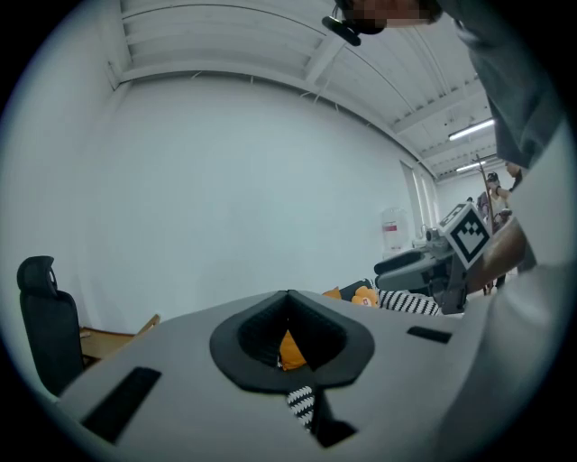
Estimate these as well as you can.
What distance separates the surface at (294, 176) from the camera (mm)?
1008 mm
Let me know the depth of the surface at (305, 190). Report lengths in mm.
1025 mm
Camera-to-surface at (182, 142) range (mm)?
709 mm
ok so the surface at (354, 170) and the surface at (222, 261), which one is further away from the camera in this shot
the surface at (354, 170)
